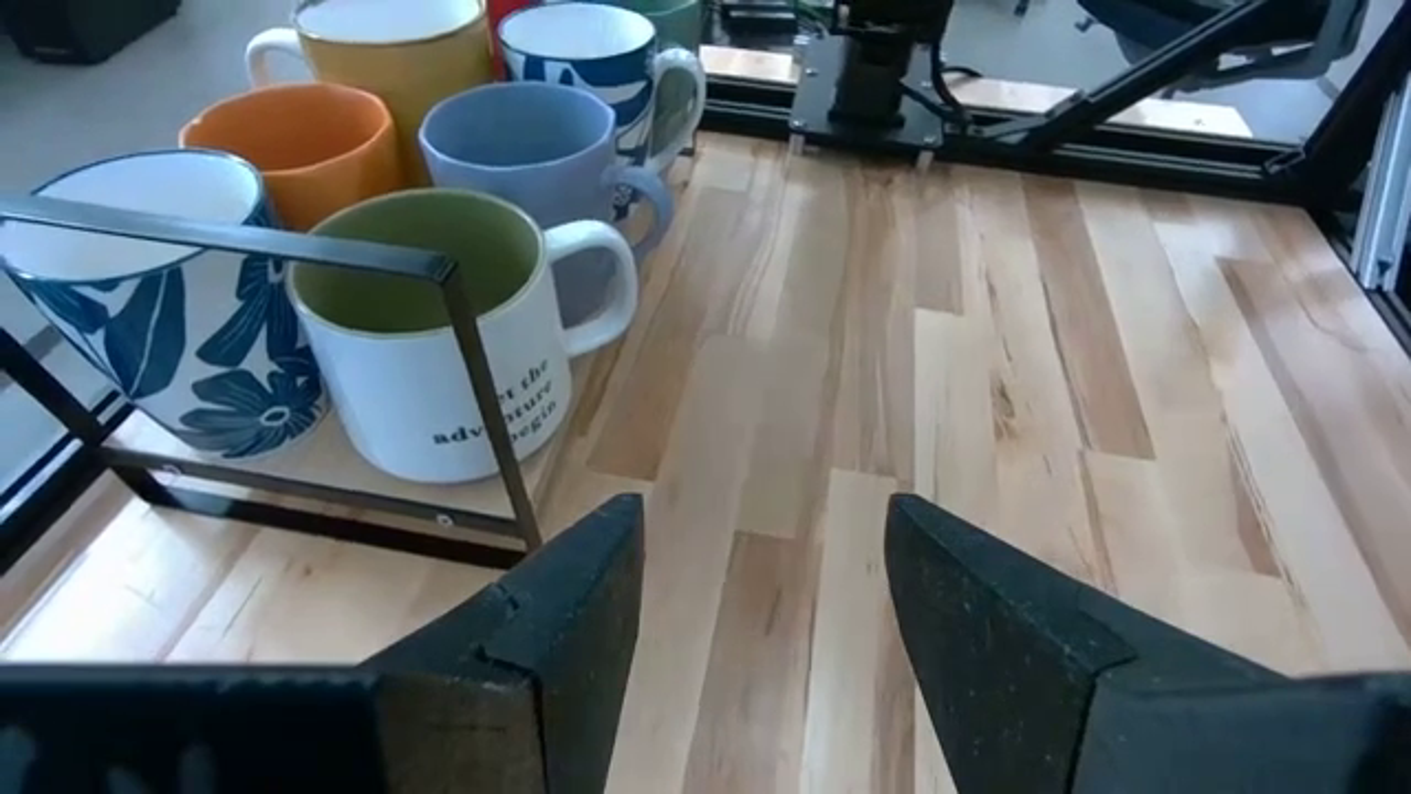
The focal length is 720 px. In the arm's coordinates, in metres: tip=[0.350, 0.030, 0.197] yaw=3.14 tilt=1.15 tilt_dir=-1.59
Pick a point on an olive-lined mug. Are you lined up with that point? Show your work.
Olive-lined mug: at (431, 331)
Where the gripper would land, going straight down: below the picture
Gap right in the picture: about -0.102 m
Gap up in the picture: about 0.124 m
Picture right, in the arm's axes = (cos(yaw), sin(yaw)) = (cos(3.14), sin(3.14)) = (-1.000, 0.002)
Picture up, in the arm's axes = (-sin(yaw), cos(yaw)) = (-0.002, -1.000)
Move = gap right * picture right + gap up * picture up = -0.102 * (-1.000, 0.002) + 0.124 * (-0.002, -1.000) = (0.102, -0.124) m
Goal = tip + move = (0.350, 0.030) + (0.102, -0.124) = (0.452, -0.094) m
Distance to move = sqrt(0.102^2 + (-0.124)^2) = 0.161 m
Lined up (within 0.02 m)? 0.161 >= 0.02, so no
